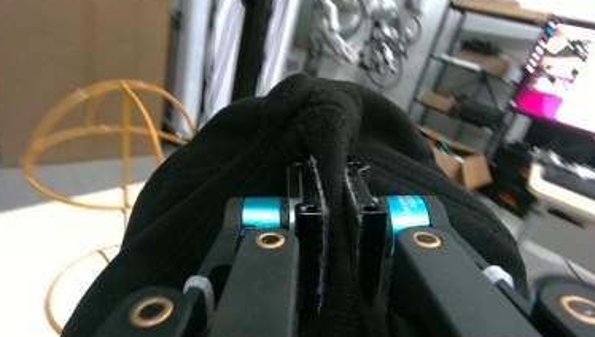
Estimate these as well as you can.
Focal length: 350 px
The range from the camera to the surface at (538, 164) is 1.3 metres.
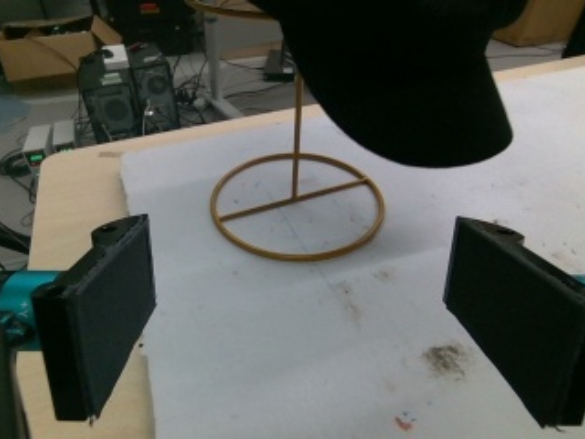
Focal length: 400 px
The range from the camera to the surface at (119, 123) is 1.4 metres.
